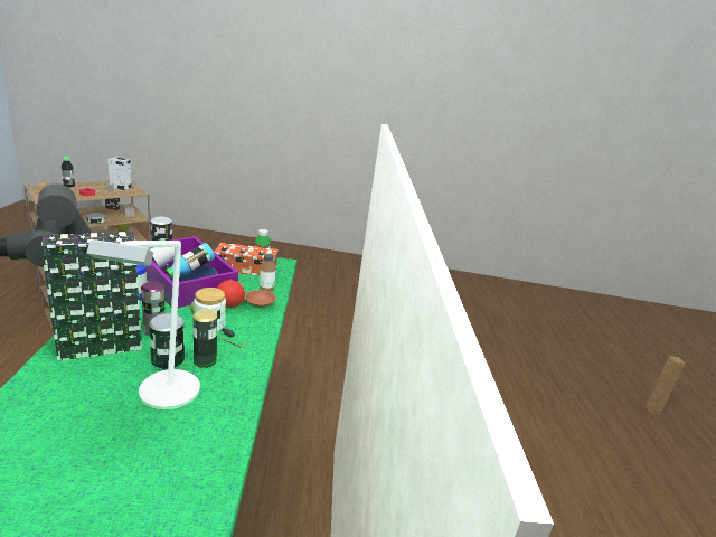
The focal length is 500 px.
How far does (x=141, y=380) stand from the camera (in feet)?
3.657

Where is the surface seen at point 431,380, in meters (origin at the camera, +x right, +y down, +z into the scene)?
(0.080, 0.123, 0.550)

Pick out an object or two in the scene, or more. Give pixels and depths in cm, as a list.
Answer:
- can (205,338): 114.4 cm
- bowl (260,298): 150.7 cm

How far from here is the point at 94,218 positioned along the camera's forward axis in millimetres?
2612

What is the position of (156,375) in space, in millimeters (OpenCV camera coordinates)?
(-446, 236, 1111)

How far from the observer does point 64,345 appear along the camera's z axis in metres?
1.129

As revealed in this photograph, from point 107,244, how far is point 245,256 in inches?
33.48

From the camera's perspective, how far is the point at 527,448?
237.5 centimetres

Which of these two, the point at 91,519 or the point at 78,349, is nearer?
the point at 91,519

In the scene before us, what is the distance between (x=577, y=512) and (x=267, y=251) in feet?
5.427

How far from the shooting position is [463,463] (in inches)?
16.04

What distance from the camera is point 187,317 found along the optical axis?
1373 millimetres

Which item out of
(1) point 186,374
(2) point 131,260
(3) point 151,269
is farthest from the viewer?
(3) point 151,269

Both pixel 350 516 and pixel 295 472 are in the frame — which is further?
pixel 295 472

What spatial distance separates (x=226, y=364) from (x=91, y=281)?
35.2 cm

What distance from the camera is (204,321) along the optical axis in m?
1.126

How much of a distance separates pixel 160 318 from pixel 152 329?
0.040 metres

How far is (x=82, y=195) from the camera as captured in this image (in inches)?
101.17
